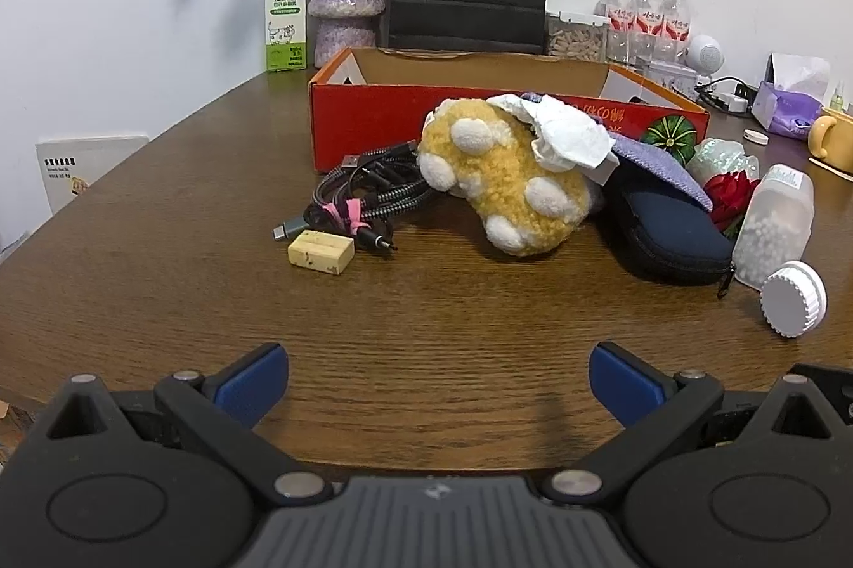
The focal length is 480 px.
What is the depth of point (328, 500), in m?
0.056
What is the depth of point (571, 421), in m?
0.172
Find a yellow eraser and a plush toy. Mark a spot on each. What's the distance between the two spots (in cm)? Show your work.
Yellow eraser: at (314, 250), depth ≈ 24.7 cm
Plush toy: at (476, 153), depth ≈ 24.7 cm
Offset in the image plane ≈ 10.0 cm
Depth offset = 24.7 - 24.7 = 0.0 cm
Distance = sqrt(offset in the image plane^2 + depth offset^2) = sqrt(10.0^2 + 0.0^2) = 10.0 cm
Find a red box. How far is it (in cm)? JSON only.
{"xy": [371, 98], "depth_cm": 32.1}
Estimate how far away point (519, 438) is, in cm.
16.5
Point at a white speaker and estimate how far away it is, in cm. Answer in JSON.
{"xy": [705, 58], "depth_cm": 77.7}
